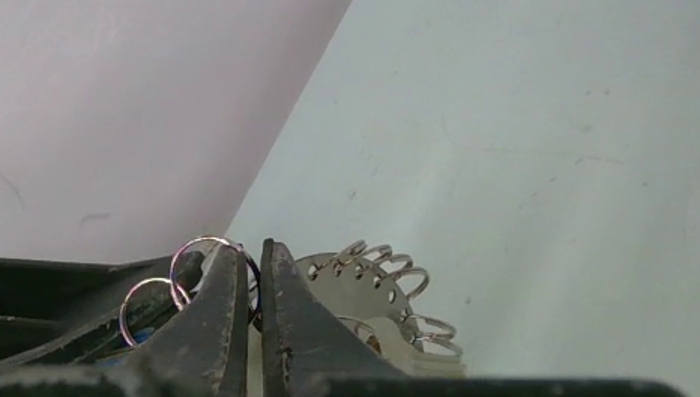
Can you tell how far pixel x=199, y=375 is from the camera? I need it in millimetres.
approximately 75 millimetres
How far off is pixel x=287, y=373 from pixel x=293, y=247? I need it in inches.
approximately 21.0 inches
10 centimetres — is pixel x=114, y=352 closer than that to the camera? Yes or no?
no
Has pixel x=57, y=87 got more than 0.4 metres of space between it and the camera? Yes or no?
yes
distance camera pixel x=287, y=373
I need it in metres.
approximately 0.077 metres
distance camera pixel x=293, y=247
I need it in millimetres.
approximately 608 millimetres
